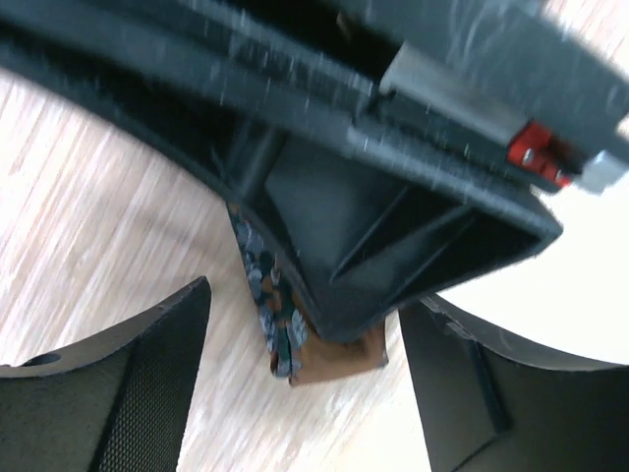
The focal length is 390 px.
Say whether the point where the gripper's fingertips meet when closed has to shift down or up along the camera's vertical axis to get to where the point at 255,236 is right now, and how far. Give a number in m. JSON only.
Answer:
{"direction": "up", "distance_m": 0.019}

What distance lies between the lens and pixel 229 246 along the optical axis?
0.151 m

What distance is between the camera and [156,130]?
0.180 ft

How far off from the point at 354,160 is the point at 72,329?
0.137 metres

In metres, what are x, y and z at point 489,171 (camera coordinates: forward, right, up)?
(0.070, 0.032, 0.012)

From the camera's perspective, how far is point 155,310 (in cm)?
10.8

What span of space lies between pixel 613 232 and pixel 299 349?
0.454 feet

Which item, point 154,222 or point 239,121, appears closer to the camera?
point 239,121

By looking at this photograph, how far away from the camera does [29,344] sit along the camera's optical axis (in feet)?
0.497

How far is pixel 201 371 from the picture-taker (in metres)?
0.157

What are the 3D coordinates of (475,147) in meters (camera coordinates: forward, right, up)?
(0.065, 0.027, 0.015)

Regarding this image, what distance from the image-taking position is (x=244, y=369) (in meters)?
0.158

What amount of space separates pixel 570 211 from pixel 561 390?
5.01 inches

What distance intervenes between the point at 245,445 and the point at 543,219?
148 millimetres

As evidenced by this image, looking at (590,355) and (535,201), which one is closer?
(535,201)

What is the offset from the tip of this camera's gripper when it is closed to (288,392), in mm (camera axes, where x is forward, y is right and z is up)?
(11, -8, -46)

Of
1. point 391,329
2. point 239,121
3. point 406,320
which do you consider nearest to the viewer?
point 239,121

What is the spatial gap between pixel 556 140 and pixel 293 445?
15.3cm

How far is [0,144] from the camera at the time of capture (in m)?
0.141

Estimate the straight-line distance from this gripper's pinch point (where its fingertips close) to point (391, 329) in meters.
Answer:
0.041

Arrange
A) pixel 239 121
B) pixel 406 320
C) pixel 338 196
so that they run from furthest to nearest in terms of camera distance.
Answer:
pixel 406 320, pixel 338 196, pixel 239 121

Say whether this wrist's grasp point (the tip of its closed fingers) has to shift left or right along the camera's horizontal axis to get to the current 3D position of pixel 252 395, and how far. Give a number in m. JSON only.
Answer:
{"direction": "left", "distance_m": 0.023}

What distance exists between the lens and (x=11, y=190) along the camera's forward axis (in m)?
0.143

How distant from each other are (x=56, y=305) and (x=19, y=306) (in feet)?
0.047

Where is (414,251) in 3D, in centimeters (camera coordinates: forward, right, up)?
(10.0, 2.6, -0.3)

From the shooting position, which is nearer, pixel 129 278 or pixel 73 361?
pixel 73 361

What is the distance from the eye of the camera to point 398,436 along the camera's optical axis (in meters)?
0.167
